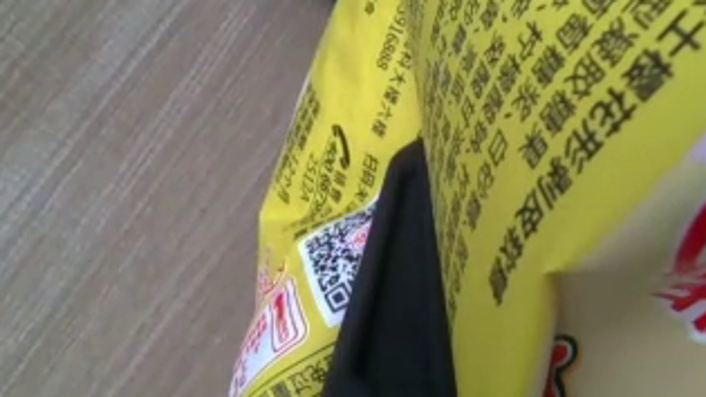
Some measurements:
- If I'm looking through this camera, how far away is point 346,86, in inches? Just the number.
= 4.8
- Depth to point 368,155, please. Report lengths in inches. Just the number.
= 4.6
- What is the distance between the camera and point 140,297, in inches? Just the number.
= 10.6
- How far into the scene is point 263,84, counting from the camera, in inches? Just the number.
= 10.9
- What's the distance to point 175,48 from the camera position, in inches? Just the number.
= 9.8
- Quick one: depth of point 34,364, in inches? Just the number.
= 9.8
